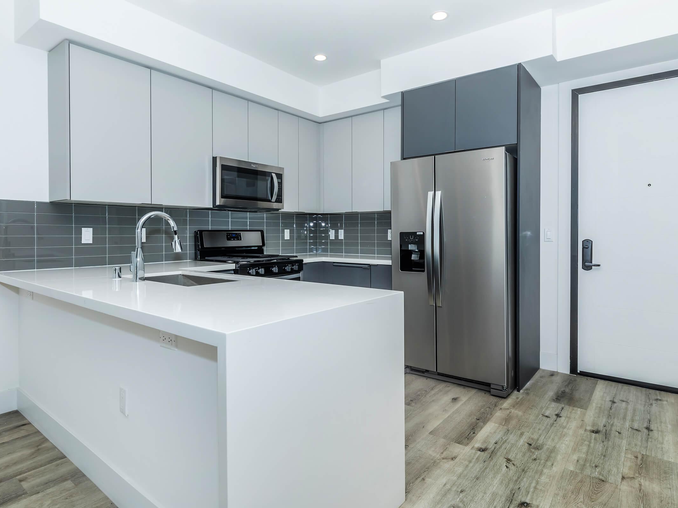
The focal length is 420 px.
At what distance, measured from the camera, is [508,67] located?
285 cm

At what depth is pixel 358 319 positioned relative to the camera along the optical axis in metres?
1.41

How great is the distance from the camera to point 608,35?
105 inches

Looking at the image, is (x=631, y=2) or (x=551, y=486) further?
(x=631, y=2)

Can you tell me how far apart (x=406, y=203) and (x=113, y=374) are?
225cm

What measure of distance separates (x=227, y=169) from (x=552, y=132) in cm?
255

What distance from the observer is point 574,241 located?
318cm

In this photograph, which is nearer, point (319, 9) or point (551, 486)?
point (551, 486)

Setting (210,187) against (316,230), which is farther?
(316,230)

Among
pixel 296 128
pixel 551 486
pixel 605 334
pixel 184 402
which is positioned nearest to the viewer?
pixel 184 402

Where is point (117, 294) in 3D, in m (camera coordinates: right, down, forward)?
(-0.85, 0.15, 1.57)

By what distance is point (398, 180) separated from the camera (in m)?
3.21

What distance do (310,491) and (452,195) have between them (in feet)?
7.21

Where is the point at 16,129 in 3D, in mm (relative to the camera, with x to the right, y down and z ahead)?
(-1971, -760, 2513)

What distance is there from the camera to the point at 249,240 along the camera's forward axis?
3.89m

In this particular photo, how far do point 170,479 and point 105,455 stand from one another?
57 centimetres

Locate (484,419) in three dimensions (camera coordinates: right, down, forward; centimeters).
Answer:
(85, 98, 246)

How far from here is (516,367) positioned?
9.51 ft

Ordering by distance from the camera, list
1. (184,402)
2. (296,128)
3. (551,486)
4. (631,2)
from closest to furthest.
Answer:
(184,402)
(551,486)
(631,2)
(296,128)

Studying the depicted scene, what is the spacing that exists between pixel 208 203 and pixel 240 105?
0.89 meters

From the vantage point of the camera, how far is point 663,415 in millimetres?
2501

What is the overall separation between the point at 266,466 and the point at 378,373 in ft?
1.82

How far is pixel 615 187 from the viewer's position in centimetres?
302
